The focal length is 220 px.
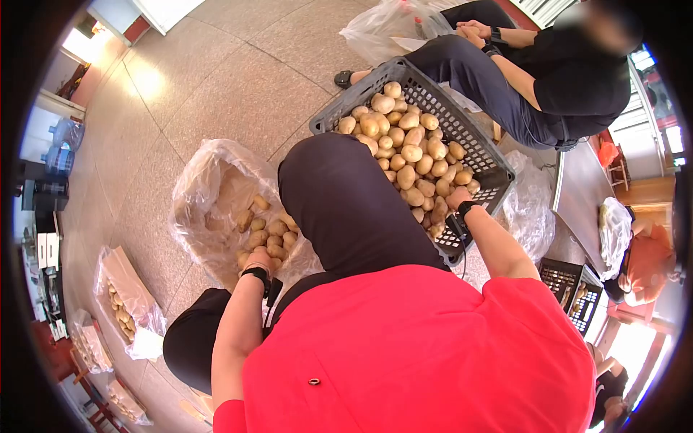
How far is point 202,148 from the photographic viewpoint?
1.697 feet

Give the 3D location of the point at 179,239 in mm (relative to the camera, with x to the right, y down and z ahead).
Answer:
(-515, 56, 514)

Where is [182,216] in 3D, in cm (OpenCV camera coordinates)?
(-49.9, -1.5, 51.6)

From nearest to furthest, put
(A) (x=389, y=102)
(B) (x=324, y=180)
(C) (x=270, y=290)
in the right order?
(B) (x=324, y=180)
(C) (x=270, y=290)
(A) (x=389, y=102)

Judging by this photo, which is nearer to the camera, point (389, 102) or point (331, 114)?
point (331, 114)

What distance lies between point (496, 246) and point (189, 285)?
1026 mm

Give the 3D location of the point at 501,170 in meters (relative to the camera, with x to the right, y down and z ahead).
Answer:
(0.443, -0.149, 0.537)

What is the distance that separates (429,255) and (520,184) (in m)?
0.76

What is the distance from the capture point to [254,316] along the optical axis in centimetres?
35.2

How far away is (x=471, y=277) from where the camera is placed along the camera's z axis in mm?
769

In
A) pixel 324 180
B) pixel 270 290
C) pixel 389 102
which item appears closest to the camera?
pixel 324 180

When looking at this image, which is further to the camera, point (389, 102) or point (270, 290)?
point (389, 102)

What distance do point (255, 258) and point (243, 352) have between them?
27.5cm

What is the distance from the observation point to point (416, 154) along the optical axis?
0.56m

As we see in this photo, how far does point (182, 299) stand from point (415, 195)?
99.0 centimetres

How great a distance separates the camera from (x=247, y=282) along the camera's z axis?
0.41m

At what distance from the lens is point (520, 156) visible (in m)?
0.70

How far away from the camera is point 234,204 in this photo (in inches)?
27.38

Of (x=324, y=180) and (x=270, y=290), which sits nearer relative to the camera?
(x=324, y=180)

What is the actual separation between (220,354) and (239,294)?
137 mm

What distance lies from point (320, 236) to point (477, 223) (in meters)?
0.34

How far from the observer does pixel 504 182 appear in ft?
1.78

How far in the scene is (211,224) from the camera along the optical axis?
677mm
